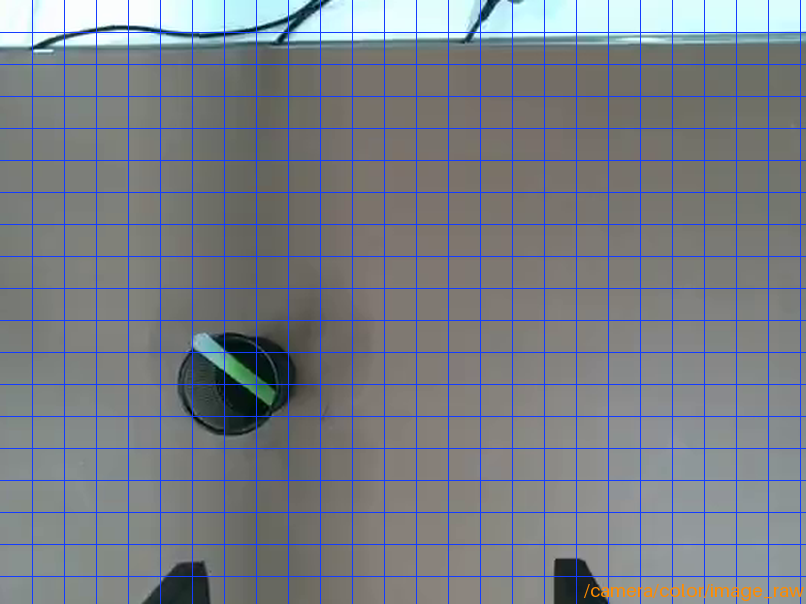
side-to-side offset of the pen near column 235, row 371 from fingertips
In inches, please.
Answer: Left by 6.2 in
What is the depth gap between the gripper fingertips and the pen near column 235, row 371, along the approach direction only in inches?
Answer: 14.7 in
